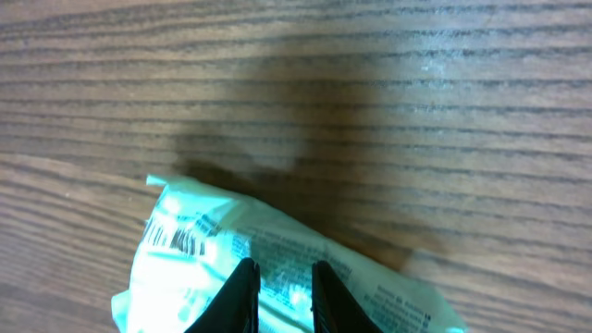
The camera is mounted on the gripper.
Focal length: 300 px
How far left/right must the TCP travel to sit in line with the teal packet at pixel x=213, y=227 in cm? Digits only. Count right as positive.

-2.7

How much further along its pointing direction must the tool tip go to reach the level of the teal packet at pixel x=213, y=227 in cm? Digits only.

1.1

Does pointing the jaws straight at the teal packet at pixel x=213, y=227 require an upward or a downward shift in the gripper camera image?

up

